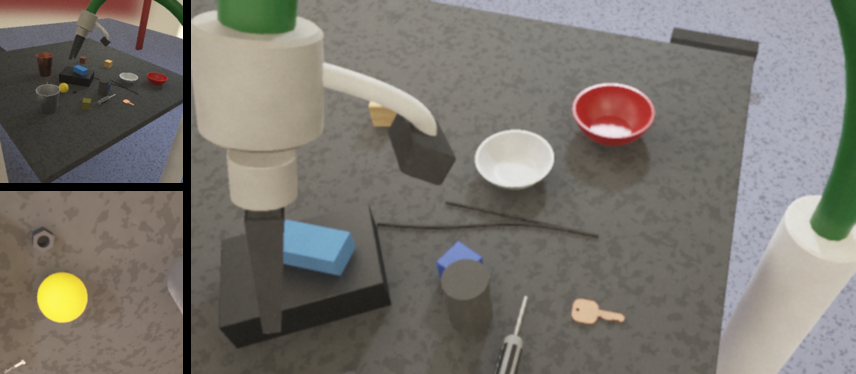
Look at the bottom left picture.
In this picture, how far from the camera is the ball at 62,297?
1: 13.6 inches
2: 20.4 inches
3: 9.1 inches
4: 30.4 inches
3: 9.1 inches
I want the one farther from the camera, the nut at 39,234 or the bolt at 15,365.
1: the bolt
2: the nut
1: the bolt
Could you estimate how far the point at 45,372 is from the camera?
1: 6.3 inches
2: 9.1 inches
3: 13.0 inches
3: 13.0 inches
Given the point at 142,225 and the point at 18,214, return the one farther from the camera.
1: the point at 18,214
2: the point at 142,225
2: the point at 142,225
